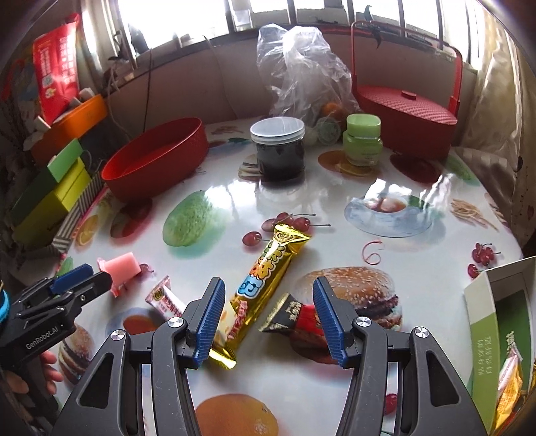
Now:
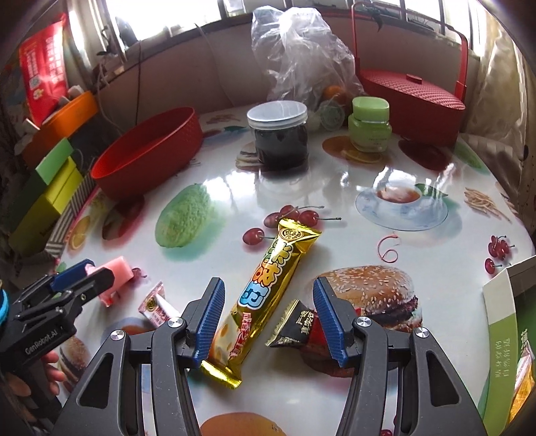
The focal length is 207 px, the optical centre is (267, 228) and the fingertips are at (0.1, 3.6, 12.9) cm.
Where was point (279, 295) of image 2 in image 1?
[272, 289]
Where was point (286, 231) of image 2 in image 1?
[280, 234]
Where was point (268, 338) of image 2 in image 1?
[262, 324]
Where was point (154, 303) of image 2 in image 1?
[161, 293]
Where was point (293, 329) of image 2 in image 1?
[283, 317]
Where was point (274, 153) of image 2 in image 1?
[274, 166]
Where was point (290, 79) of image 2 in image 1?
[291, 96]
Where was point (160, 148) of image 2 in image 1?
[168, 156]
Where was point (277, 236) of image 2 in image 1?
[273, 238]
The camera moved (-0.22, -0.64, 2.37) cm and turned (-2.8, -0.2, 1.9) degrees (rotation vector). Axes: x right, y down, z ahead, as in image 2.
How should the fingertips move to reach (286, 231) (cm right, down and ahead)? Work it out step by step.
Match in image 1: (280, 234)
Lens distortion: small
With the camera's turn undone = (280, 234) rotated by (2.8, 0.2, -1.9) degrees = (281, 223)
Shift in y = 223 − 231 = -8 px, too small to triangulate
Depth ≈ 15.9 cm
Right of the camera = (x − centre x) × depth / focal length = (286 − 267) × 15.9 / 207 = 1.5 cm
Down from the camera = (y − centre y) × depth / focal length = (231 − 228) × 15.9 / 207 = 0.2 cm
From the fingertips = (right, down, depth) − fingertips = (1.5, 0.2, 15.9) − (0.1, 3.6, 12.9) = (1.4, -3.4, 3.0) cm
Between the fingers? no
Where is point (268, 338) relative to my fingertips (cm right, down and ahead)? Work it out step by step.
Match in image 1: (262, 324)
Lens distortion: too large to triangulate
Depth ≈ 12.7 cm
Right of the camera ≈ 0.1 cm
Down from the camera ≈ 7.5 cm
From the fingertips = (right, down, depth) − fingertips = (0.1, 7.5, 12.7) − (0.1, 3.6, 12.9) = (0.0, 3.9, -0.2) cm
Between the fingers? no
